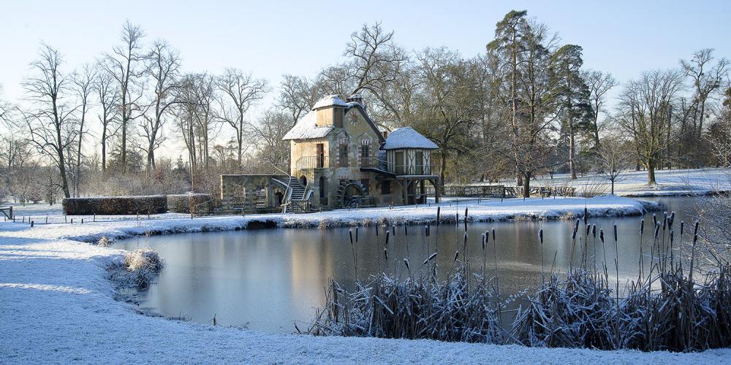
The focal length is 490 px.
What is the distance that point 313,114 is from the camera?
34156 mm

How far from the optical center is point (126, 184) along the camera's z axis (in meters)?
33.8

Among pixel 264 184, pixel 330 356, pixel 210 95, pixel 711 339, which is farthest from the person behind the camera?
pixel 210 95

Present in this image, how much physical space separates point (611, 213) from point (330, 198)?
1662 centimetres

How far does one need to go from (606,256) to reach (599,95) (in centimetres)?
4330

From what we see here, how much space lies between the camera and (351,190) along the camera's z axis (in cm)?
3297

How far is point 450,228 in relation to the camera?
23.3 m

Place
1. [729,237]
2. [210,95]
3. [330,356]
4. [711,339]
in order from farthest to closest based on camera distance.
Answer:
[210,95]
[729,237]
[711,339]
[330,356]

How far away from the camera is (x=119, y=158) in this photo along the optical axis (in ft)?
141

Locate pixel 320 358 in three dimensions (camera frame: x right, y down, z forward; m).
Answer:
(-0.51, 1.99, 5.59)

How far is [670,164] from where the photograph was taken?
5291cm

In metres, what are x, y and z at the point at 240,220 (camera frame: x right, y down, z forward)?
(-6.30, 1.90, 24.91)

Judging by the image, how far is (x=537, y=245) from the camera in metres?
17.0

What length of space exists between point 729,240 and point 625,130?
148ft

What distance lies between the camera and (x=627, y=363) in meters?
5.34

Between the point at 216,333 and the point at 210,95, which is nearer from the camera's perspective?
the point at 216,333

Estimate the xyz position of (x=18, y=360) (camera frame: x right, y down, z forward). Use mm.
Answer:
(-3771, 1943, 5359)

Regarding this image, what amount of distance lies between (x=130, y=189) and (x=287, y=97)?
17.1 meters

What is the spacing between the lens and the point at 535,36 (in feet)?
118

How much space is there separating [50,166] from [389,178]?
32896 mm

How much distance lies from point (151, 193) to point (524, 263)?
2824 centimetres

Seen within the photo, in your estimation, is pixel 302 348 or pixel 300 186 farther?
pixel 300 186

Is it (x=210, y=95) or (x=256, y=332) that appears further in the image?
(x=210, y=95)
